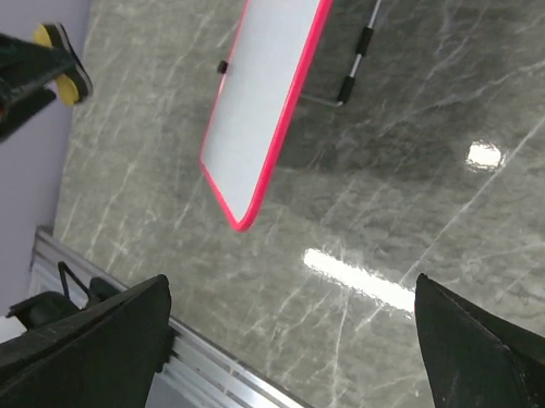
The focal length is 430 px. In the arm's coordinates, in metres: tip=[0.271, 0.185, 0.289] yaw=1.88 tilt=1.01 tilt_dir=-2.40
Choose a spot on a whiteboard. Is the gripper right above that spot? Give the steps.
Whiteboard: at (288, 8)
Going straight down, the gripper lands at: (474, 256)
Error right in the picture ≈ -0.086 m
Error up in the picture ≈ 0.175 m
Picture right, in the arm's axes = (cos(yaw), sin(yaw)) = (cos(1.88), sin(1.88)) = (-0.304, 0.953)
Picture up, in the arm's axes = (-sin(yaw), cos(yaw)) = (-0.953, -0.304)
Move = error right × picture right + error up × picture up = -0.086 × (-0.304, 0.953) + 0.175 × (-0.953, -0.304) = (-0.141, -0.135) m
Goal = tip + move = (0.271, 0.185) + (-0.141, -0.135) = (0.130, 0.050) m
Length of the move = √((-0.141)² + (-0.135)²) = 0.195 m
Lined up (within 0.02 m)? 0.195 ≥ 0.02, so no
